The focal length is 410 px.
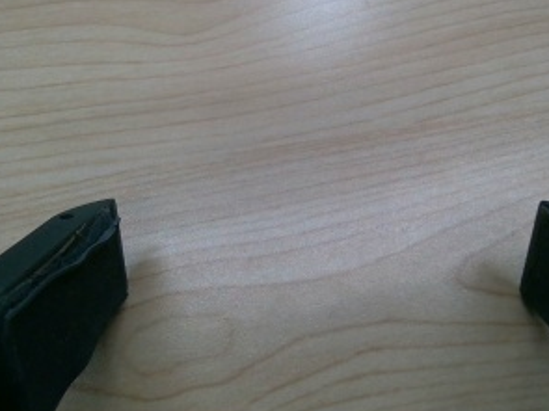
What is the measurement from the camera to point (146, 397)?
8.8cm

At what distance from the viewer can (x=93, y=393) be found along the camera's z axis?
8.9 cm

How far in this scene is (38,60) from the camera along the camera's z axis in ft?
0.42

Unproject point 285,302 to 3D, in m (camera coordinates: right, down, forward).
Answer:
(0.003, 0.023, 0.096)

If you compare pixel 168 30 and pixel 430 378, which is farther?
pixel 168 30

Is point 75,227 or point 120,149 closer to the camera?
point 75,227

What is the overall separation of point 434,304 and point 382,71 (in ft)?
0.23

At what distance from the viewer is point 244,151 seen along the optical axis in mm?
113

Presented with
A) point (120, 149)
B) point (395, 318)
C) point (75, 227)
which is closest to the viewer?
point (75, 227)

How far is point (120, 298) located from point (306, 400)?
47 millimetres

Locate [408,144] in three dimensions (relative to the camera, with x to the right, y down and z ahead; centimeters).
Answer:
(3.8, -1.7, 11.3)

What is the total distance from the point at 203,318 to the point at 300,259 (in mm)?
27

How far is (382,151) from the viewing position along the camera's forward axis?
0.369 feet

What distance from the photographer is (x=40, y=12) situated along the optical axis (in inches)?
5.38

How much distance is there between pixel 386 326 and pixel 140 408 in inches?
2.27

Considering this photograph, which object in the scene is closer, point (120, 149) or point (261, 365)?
point (261, 365)

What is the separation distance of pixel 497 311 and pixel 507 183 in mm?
36

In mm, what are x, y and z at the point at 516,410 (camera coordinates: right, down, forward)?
(52, 44, 85)

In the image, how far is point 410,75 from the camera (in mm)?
123

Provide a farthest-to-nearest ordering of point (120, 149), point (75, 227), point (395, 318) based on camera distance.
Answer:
point (120, 149) → point (395, 318) → point (75, 227)

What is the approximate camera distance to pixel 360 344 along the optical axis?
0.301ft

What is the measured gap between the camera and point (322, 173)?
110 mm

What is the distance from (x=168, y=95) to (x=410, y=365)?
9.8 centimetres
